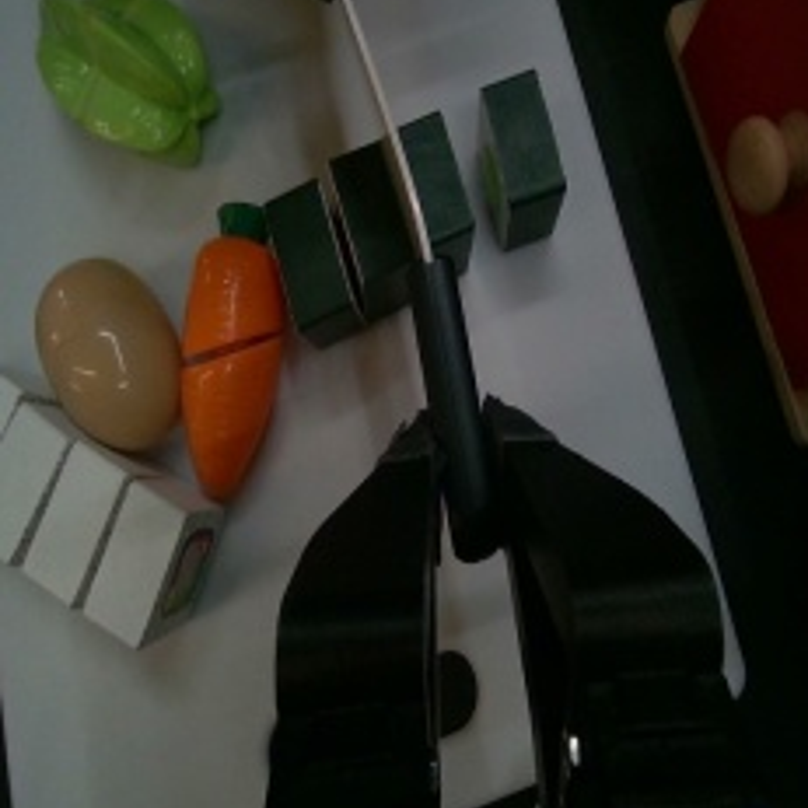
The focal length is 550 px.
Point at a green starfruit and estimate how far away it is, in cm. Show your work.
Location: (127, 64)
Edge pixels: (43, 75), (208, 75)
Span in pixels = 208 − 43 = 165 px
Physical span ≈ 6.5 cm
Depth = focal length × physical span / span in pixels = 550 × 6.5 / 165 = 21.7 cm
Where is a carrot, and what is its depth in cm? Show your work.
Location: (236, 323)
Edge pixels: (185, 346), (278, 357)
Span in pixels = √((278 − 185)² + (357 − 346)²) = 94 px
Physical span ≈ 3.3 cm
Depth = focal length × physical span / span in pixels = 550 × 3.3 / 94 = 19.3 cm
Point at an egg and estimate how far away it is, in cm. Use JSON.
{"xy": [110, 351], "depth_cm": 19.5}
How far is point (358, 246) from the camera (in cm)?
19.2
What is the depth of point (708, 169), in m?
0.238
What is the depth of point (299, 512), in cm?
21.7
